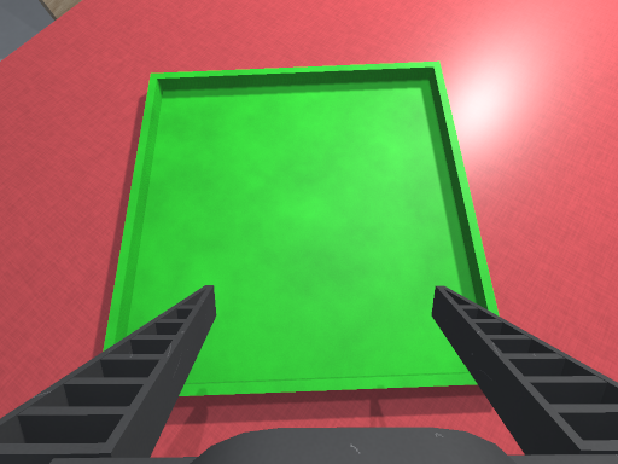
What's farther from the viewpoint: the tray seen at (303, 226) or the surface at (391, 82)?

the surface at (391, 82)

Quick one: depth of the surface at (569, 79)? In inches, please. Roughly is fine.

14 inches

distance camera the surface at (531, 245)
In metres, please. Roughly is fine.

0.29 metres

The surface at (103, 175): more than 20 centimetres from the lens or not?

yes

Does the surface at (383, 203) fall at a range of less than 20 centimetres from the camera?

no

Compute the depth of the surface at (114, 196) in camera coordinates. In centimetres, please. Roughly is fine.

31 centimetres

